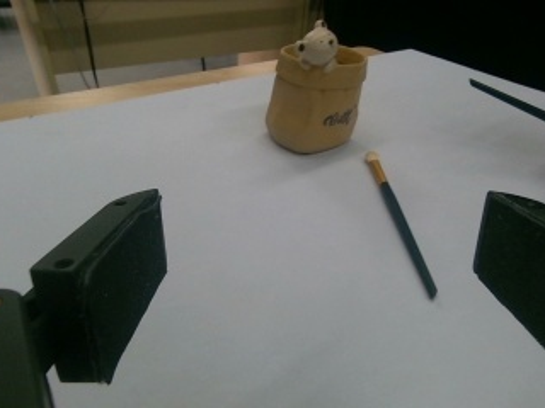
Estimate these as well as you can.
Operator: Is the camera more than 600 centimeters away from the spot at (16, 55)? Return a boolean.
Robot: false
